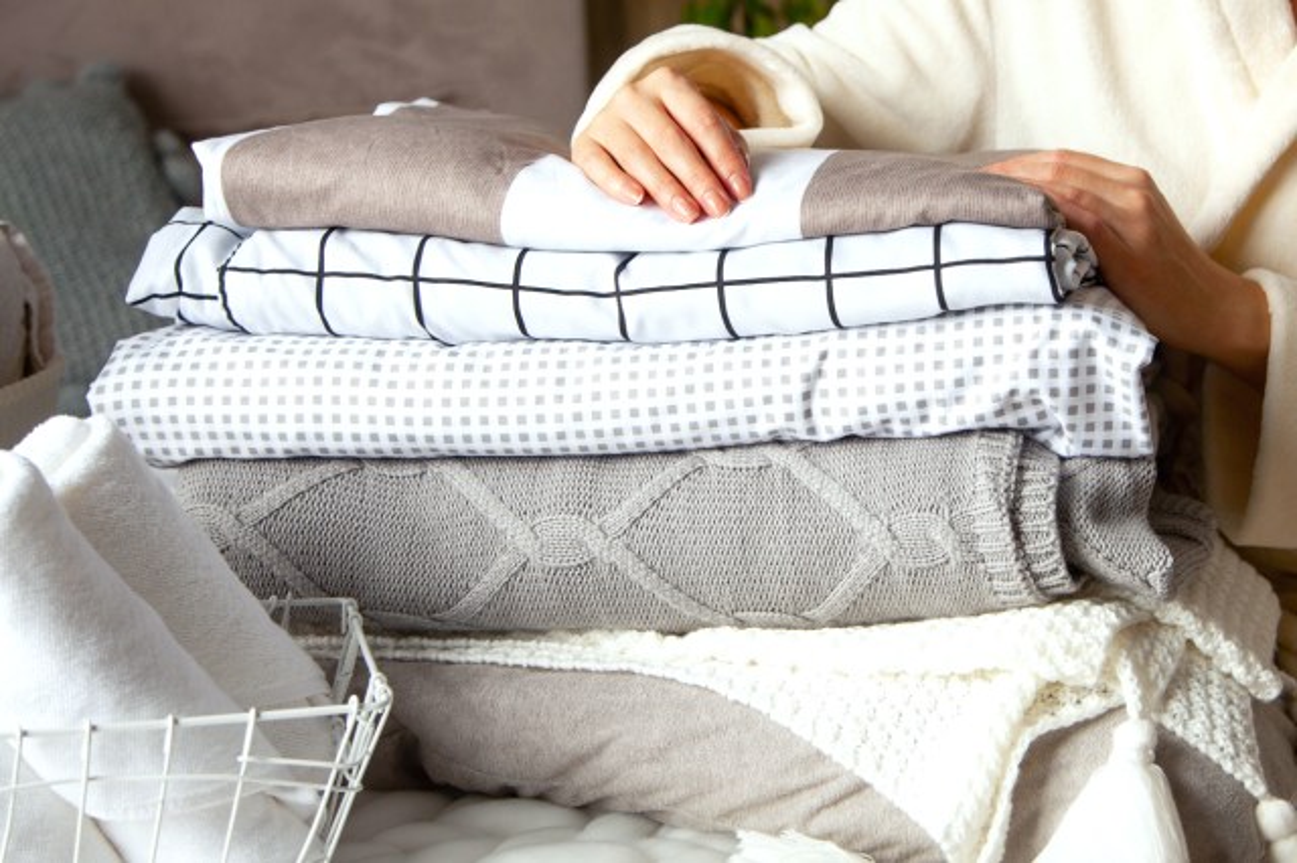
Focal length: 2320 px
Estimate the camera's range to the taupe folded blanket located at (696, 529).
From where the picture was taken, the taupe folded blanket located at (696, 529) is about 1077 millimetres away.
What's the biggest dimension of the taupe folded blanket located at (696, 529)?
The overall length of the taupe folded blanket located at (696, 529) works out to 460 millimetres.
